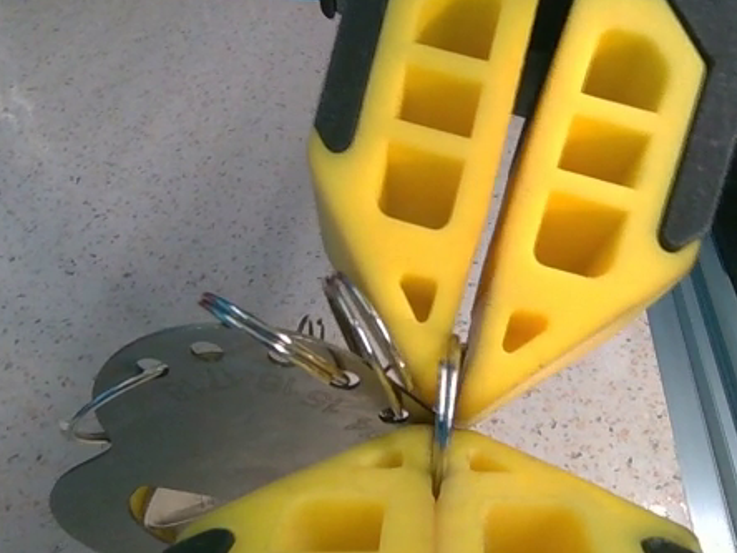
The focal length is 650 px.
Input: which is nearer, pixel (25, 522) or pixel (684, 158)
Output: pixel (684, 158)
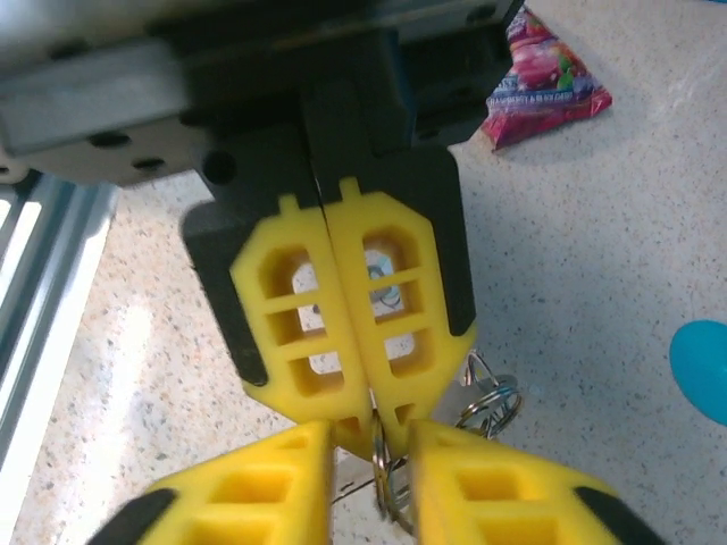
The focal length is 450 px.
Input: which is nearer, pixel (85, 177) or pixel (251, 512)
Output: pixel (251, 512)
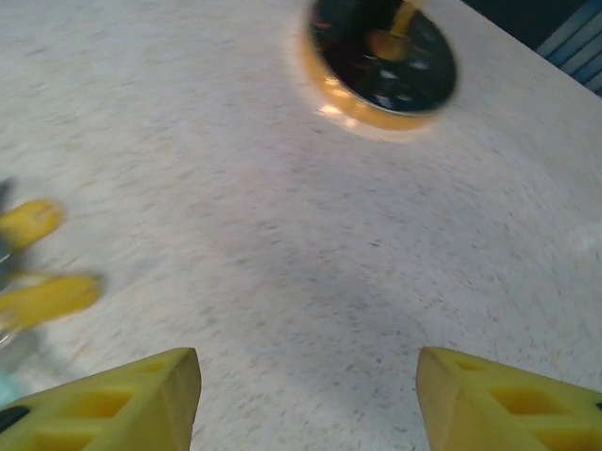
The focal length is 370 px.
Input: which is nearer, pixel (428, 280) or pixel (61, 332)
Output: pixel (61, 332)
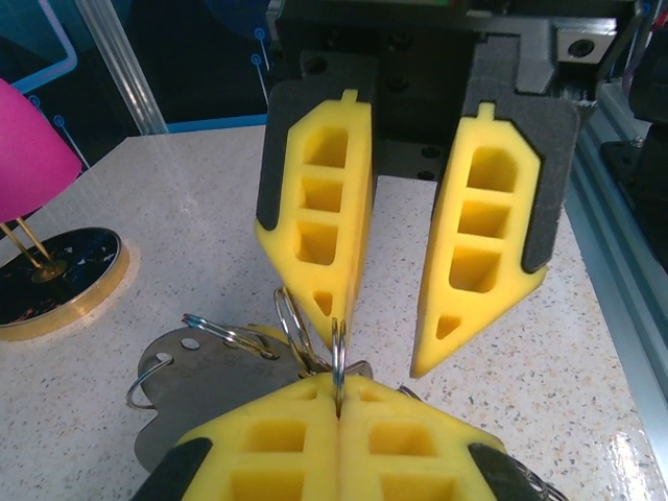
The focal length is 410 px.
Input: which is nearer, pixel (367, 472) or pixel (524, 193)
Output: pixel (367, 472)
